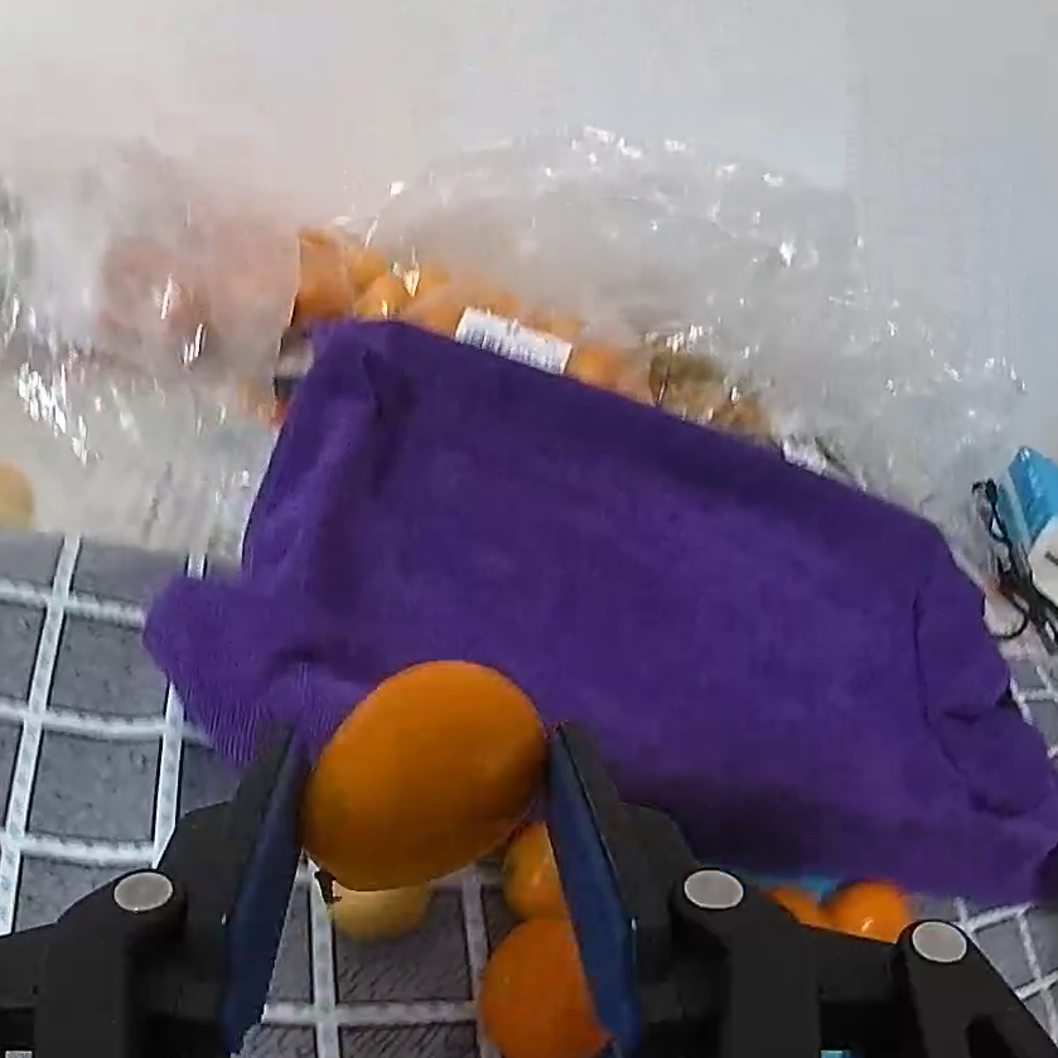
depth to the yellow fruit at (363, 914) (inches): 7.1
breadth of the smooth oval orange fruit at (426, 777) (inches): 1.6
